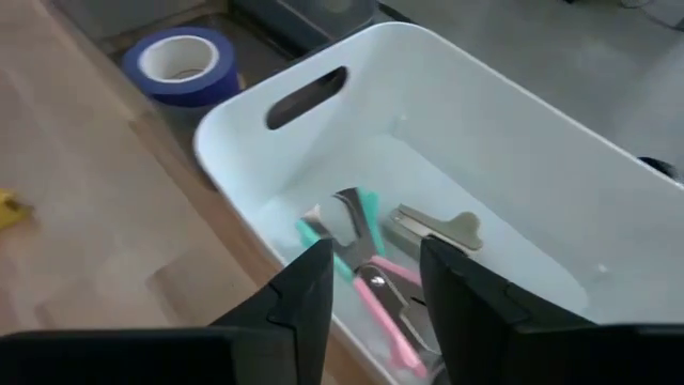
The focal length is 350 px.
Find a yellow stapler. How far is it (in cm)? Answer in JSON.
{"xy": [15, 210], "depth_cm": 19.5}
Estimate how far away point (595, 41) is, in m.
1.961
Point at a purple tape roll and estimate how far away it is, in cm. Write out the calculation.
Position in the image: (179, 63)
Edge pixels: (123, 66), (235, 66)
Span in the image = 235 - 123 = 112 px
True span ~ 6.3 cm
Distance from the camera = focal length * true span / span in the image = 350 * 6.3 / 112 = 19.7 cm
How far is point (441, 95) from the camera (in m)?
0.201
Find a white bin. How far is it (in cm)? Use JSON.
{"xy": [431, 133], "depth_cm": 22.5}
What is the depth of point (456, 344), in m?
0.079
